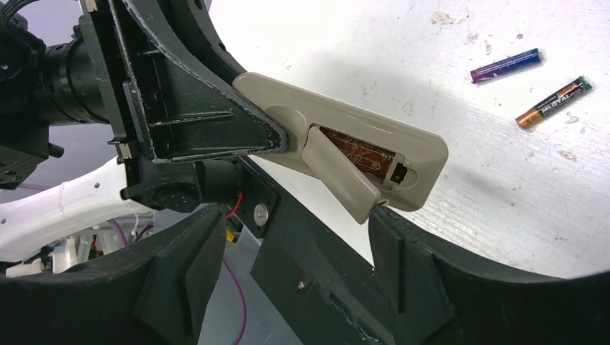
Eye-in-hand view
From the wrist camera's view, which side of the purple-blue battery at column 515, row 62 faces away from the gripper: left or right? Right.
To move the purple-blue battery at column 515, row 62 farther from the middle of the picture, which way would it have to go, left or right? Right.
